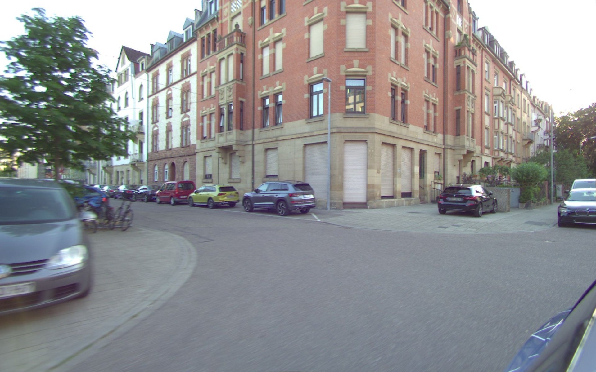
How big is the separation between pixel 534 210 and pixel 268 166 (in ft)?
52.3

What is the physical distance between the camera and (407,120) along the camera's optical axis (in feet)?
66.7

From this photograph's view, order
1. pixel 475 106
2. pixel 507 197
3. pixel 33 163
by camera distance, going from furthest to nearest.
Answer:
pixel 475 106
pixel 507 197
pixel 33 163

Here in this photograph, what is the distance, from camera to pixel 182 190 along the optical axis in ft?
75.1

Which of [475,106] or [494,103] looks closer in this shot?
[475,106]

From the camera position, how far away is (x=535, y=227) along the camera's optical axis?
1105cm

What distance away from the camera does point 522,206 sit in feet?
61.5

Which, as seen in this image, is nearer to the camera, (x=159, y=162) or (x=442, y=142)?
(x=442, y=142)

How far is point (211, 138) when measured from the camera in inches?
1052

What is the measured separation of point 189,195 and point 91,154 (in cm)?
964

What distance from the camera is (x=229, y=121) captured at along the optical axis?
24066 mm

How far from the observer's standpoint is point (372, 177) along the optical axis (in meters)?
17.5

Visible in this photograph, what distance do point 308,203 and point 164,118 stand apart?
2497cm

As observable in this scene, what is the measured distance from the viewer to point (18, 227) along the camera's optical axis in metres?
3.72

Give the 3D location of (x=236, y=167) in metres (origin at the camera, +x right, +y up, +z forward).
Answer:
(-4.61, 1.11, 24.49)

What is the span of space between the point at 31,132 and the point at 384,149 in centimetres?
1641

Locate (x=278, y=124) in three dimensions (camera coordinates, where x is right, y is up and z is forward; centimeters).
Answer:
(-107, 383, 2102)

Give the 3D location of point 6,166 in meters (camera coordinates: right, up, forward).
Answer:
(-10.12, 0.54, 10.87)

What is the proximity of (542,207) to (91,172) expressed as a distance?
59304 mm

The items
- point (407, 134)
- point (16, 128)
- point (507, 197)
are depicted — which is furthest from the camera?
point (407, 134)

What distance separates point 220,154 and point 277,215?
37.5 ft

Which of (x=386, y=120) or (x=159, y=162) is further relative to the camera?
(x=159, y=162)

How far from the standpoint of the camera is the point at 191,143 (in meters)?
29.3
